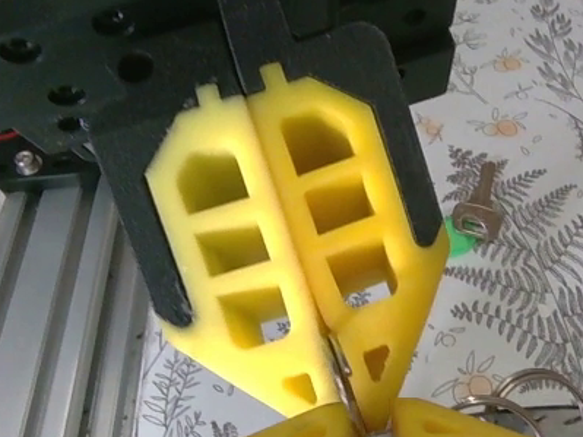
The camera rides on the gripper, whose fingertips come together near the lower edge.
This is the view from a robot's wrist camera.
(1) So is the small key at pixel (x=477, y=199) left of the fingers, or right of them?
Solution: right
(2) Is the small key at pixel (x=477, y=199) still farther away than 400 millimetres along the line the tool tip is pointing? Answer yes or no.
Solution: no
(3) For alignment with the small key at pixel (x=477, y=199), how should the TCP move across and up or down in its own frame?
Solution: right 57 millimetres; down 50 millimetres
